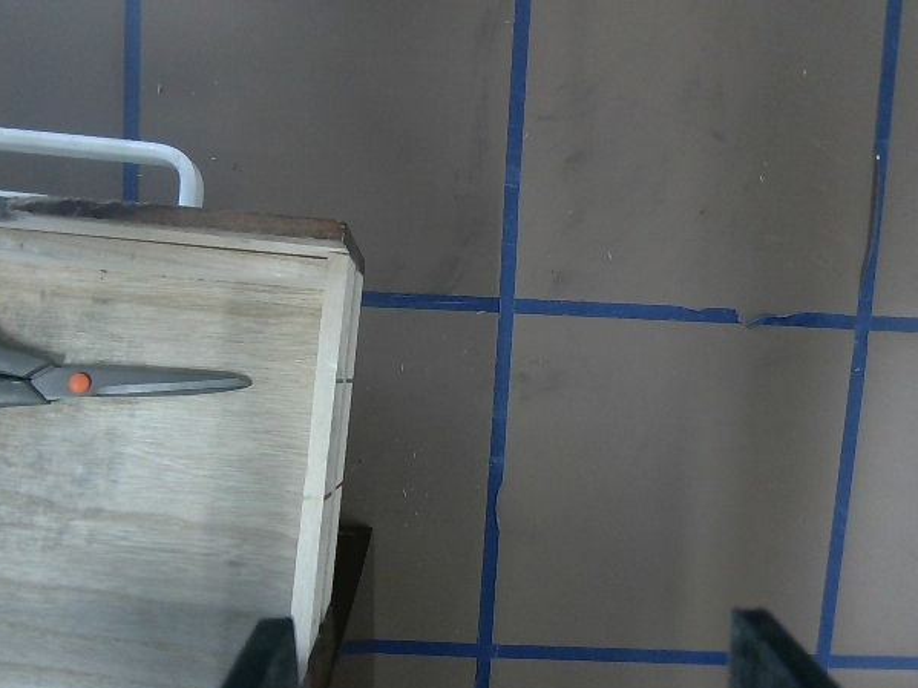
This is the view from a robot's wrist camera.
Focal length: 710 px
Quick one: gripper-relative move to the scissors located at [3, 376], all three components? 235 millimeters to the left; 35 millimeters up; 190 millimeters forward.
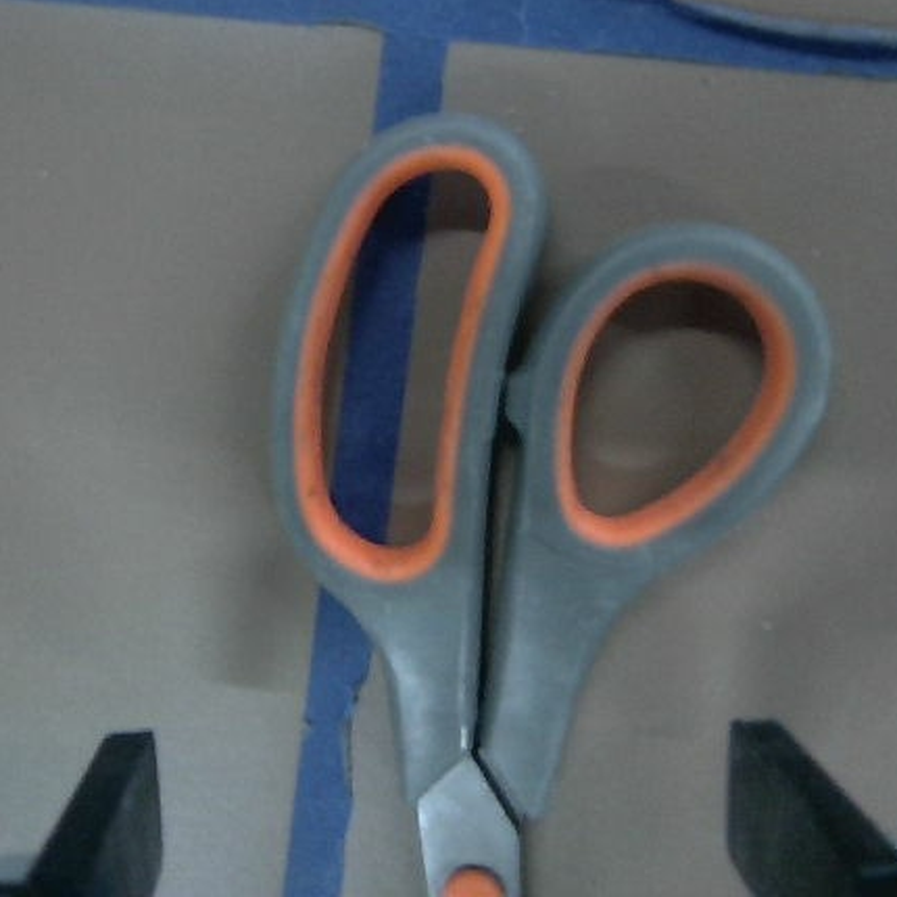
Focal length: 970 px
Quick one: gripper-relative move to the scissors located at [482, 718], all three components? 7 millimeters to the right; 9 millimeters up; 8 millimeters back.
